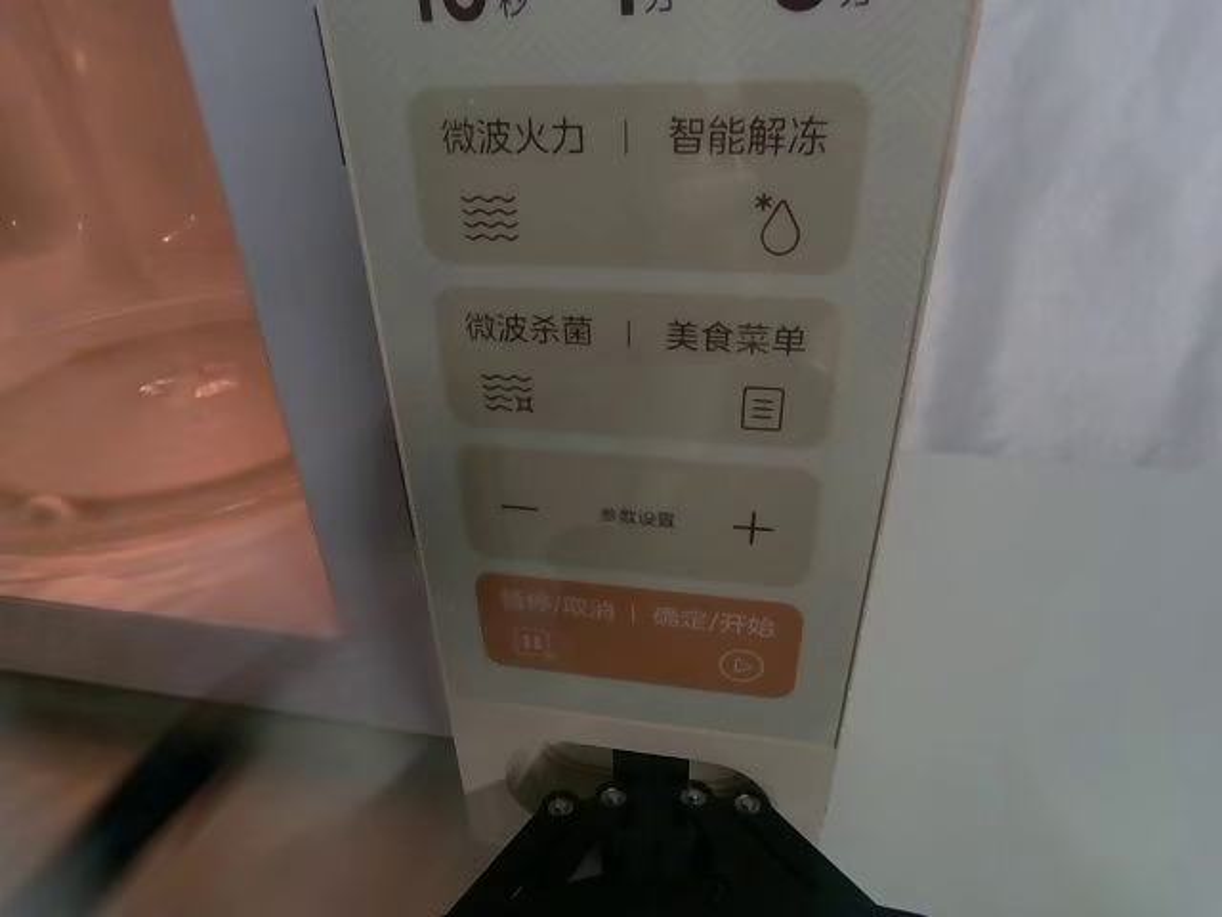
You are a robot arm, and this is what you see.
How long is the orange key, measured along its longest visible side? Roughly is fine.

Around 6 cm.

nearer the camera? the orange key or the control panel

The control panel.

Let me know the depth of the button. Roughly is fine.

Around 13 cm.

